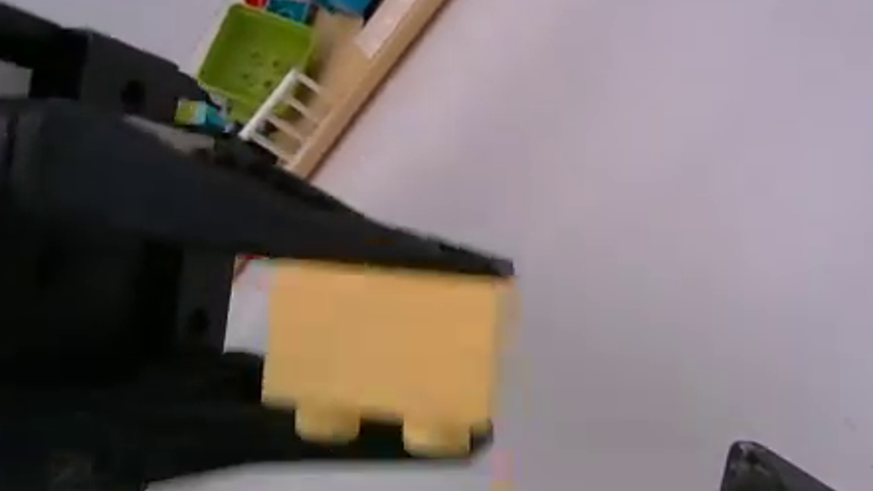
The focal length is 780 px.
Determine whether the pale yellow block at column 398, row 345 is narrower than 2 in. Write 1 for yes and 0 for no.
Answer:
1
